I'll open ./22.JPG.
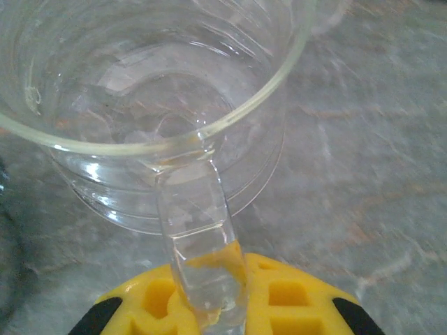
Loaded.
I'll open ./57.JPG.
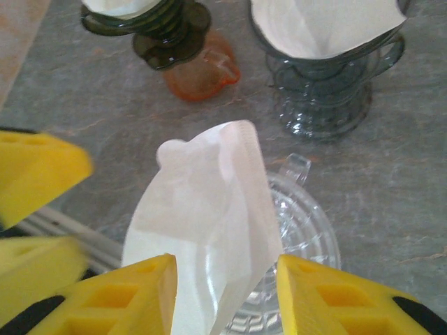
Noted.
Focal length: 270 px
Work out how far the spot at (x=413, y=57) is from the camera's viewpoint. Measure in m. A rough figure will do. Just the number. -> 0.31
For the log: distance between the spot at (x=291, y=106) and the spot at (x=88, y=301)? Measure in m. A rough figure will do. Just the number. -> 0.26
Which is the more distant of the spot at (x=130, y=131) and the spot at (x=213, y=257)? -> spot at (x=130, y=131)
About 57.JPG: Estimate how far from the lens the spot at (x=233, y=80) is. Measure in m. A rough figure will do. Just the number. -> 0.35
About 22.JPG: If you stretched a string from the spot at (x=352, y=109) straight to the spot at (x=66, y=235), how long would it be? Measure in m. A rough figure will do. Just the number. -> 0.18
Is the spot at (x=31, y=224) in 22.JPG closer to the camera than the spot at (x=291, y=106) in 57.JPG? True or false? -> true
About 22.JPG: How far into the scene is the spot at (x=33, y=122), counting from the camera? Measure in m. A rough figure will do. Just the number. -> 0.16
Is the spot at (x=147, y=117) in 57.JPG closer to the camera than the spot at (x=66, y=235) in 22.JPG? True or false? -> false
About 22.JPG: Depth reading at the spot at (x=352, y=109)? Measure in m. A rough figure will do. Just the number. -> 0.16
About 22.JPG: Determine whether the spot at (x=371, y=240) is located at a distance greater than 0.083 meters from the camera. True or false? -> true
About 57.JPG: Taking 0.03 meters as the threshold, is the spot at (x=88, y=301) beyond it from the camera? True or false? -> true
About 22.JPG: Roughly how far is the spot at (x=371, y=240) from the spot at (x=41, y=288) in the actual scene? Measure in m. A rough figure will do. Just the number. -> 0.19
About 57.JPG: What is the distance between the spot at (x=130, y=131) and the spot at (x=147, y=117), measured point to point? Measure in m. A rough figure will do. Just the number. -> 0.03
